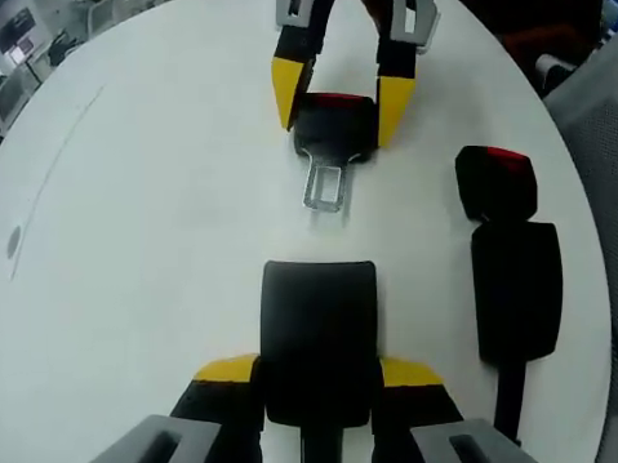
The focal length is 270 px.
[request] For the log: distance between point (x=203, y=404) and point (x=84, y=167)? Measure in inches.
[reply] 10 in
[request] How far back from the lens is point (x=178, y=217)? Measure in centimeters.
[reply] 16 cm
